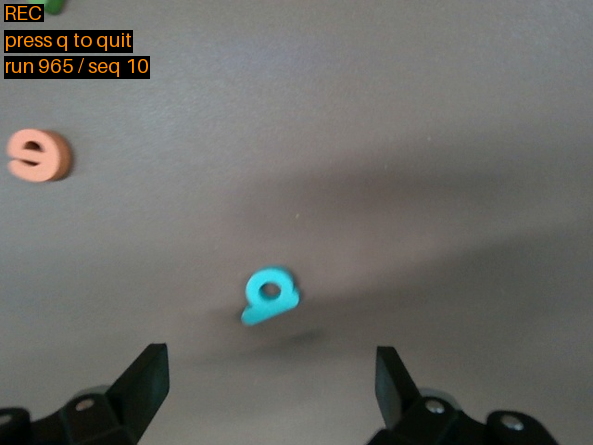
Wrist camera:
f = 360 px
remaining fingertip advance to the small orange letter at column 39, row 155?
0.9 in
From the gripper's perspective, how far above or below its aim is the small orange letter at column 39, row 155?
up by 3.6 in
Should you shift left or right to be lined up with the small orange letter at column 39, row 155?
left
